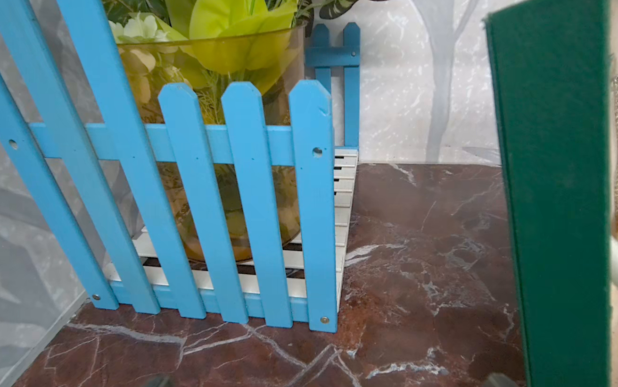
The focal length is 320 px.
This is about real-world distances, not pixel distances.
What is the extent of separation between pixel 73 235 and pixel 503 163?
0.274 m

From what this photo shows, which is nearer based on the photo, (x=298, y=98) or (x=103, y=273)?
(x=298, y=98)

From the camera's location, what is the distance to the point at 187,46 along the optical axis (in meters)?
0.203

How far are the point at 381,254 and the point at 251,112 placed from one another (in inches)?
7.53

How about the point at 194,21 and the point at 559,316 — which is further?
the point at 194,21

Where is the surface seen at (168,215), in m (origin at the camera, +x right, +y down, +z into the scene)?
(-0.091, 0.014, 0.211)

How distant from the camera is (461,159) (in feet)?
1.533

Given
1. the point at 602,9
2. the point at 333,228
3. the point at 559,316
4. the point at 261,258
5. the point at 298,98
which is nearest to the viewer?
the point at 602,9

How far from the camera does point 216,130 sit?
0.179 m

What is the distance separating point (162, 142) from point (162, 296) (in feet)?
0.424

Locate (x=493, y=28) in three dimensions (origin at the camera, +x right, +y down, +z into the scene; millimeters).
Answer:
(55, -45, 94)

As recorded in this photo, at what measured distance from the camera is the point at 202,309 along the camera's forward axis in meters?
0.253

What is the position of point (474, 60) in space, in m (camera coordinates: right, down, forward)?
(0.214, -0.159, 0.407)

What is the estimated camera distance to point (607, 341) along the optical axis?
100 mm

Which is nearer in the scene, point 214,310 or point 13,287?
point 214,310

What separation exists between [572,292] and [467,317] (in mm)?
149

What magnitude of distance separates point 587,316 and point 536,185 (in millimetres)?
47

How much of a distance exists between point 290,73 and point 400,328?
203mm

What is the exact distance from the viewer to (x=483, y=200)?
35.7 centimetres

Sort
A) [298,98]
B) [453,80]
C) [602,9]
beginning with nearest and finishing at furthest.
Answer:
[602,9]
[298,98]
[453,80]

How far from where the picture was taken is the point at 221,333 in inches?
9.61

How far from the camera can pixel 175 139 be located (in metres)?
0.182

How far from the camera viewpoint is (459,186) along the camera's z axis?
385 millimetres
